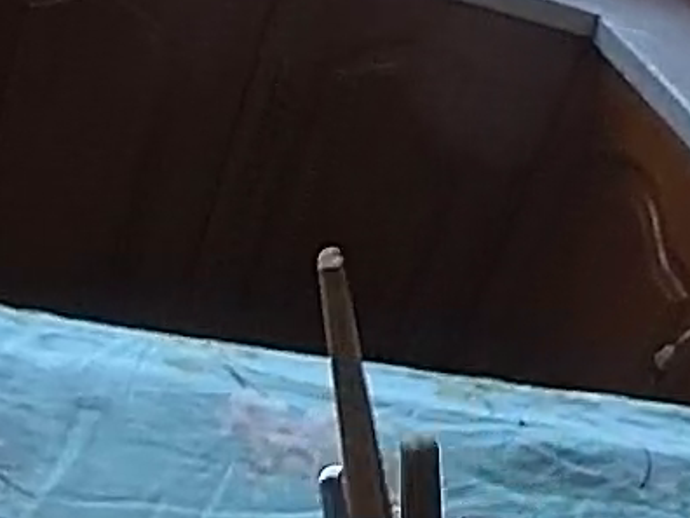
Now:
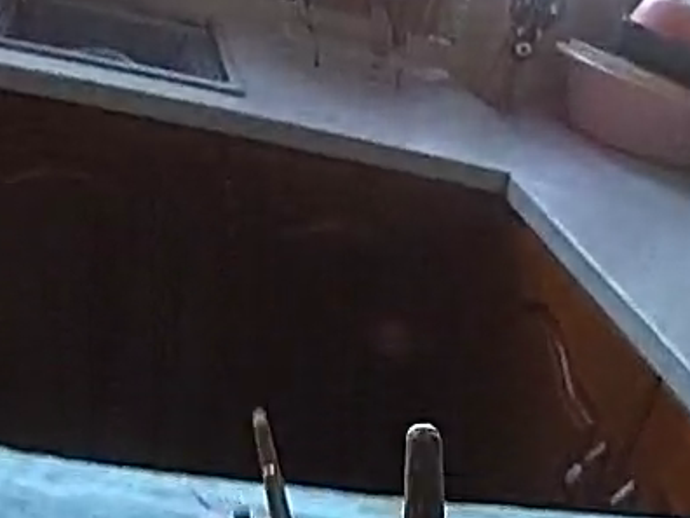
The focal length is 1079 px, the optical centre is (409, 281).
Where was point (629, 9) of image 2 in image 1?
out of view
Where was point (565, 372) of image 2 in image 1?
[658, 238]
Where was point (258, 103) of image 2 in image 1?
out of view
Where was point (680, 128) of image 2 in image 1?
out of view
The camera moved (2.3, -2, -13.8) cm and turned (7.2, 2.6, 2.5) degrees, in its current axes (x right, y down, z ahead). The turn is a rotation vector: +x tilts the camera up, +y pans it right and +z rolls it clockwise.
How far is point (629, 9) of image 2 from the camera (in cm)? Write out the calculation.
Match in image 1: out of view, so can't triangulate
Depth by eye ≈ 179.7 cm
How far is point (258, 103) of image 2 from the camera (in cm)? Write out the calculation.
Match in image 1: out of view, so can't triangulate
Depth by eye ≈ 130.4 cm
